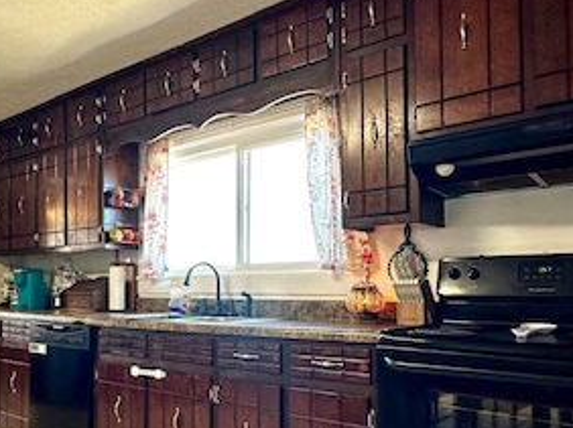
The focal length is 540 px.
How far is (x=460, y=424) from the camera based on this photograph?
1771 mm

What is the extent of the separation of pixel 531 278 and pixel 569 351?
1.67ft

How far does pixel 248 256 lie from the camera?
10.9ft

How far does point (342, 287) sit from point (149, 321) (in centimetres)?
103

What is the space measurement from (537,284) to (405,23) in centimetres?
124

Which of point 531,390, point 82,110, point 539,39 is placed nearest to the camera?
point 531,390

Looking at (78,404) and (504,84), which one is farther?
(78,404)

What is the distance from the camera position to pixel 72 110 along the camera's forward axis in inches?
160

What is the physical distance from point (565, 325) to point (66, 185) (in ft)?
11.1

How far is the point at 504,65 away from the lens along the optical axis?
2246 mm

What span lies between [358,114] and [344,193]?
0.36 meters

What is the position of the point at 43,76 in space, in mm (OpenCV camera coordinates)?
(-1741, -956, 3802)

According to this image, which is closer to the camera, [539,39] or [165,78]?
[539,39]

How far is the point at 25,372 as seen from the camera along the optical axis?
3412 mm

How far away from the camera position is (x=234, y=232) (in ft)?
11.1

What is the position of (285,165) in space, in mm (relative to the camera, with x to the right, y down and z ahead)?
(-30, -265, 3256)

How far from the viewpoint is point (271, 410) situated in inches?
88.0

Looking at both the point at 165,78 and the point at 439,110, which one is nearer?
the point at 439,110

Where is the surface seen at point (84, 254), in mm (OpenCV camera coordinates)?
(-1716, 357, 4359)

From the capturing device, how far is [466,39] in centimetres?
234

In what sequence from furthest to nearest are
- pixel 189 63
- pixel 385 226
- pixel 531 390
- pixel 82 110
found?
pixel 82 110 > pixel 189 63 > pixel 385 226 > pixel 531 390

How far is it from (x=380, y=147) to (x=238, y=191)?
3.83ft

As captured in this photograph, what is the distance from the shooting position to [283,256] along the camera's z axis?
317 cm
